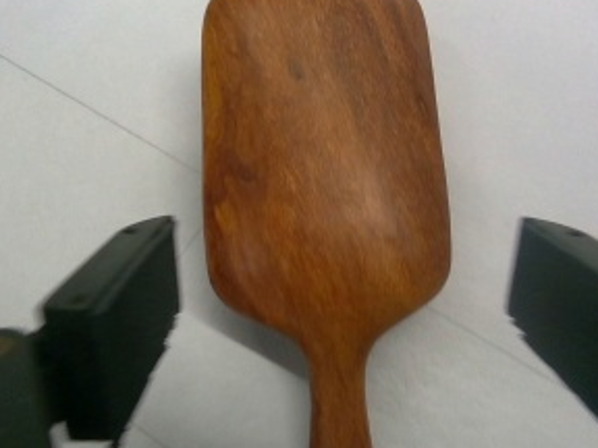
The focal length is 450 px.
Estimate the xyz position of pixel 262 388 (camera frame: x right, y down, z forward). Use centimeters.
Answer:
(-1.3, 6.1, 16.6)

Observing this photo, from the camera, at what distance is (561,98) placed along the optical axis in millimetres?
213

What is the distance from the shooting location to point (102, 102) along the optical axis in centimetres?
20.3

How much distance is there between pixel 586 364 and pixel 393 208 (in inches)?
2.99

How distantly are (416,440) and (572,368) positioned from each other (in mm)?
97

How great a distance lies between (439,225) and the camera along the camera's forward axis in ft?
0.482

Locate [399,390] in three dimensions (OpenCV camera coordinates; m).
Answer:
(0.037, 0.062, 0.167)

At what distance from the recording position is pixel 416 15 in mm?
167

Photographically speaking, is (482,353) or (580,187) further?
(580,187)

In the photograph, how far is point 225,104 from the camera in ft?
0.502

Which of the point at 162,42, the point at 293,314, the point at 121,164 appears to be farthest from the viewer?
the point at 162,42

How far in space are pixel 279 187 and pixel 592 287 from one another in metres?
0.093

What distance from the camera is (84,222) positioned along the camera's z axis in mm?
184

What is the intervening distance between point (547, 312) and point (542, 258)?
10 millimetres

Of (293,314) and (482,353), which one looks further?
(482,353)

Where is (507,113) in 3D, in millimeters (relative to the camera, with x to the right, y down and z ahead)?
(97, -52, 209)

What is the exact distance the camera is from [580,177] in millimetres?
199

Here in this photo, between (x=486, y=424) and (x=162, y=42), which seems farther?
(x=162, y=42)

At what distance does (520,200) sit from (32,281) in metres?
0.203

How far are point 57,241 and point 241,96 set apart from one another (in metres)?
0.097

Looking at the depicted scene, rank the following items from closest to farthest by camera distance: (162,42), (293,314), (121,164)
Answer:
(293,314)
(121,164)
(162,42)

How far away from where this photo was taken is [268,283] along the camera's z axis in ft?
0.462

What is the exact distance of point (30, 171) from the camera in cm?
19.1
